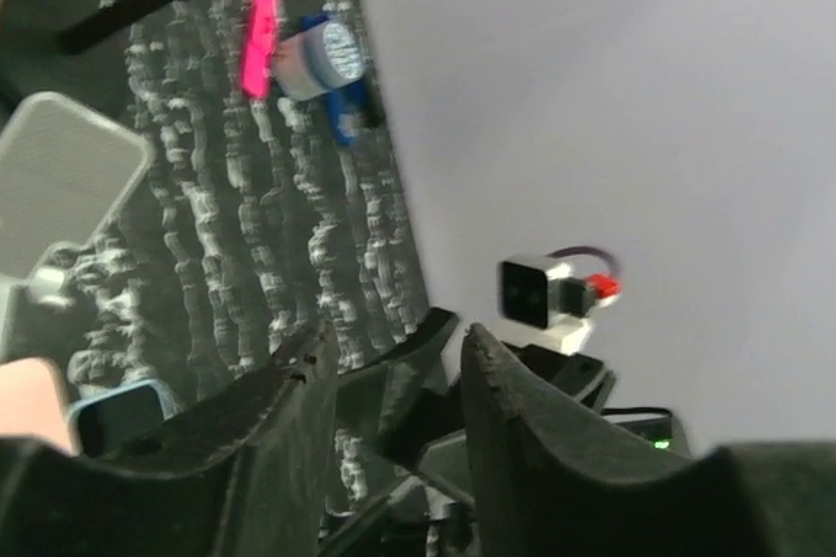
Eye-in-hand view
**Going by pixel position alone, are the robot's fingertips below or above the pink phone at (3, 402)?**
above

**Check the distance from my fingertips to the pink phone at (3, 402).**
~0.279 meters

